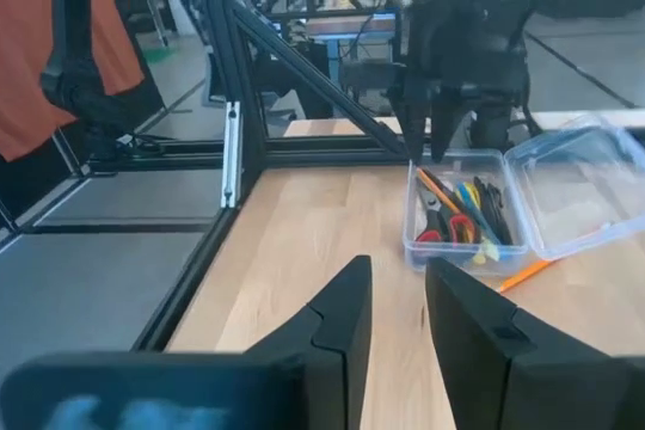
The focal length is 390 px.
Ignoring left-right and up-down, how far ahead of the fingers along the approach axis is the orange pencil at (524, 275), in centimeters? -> 24.7 centimeters
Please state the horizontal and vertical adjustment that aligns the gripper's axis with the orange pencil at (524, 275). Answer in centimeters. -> right: 14.9 centimeters / down: 13.9 centimeters
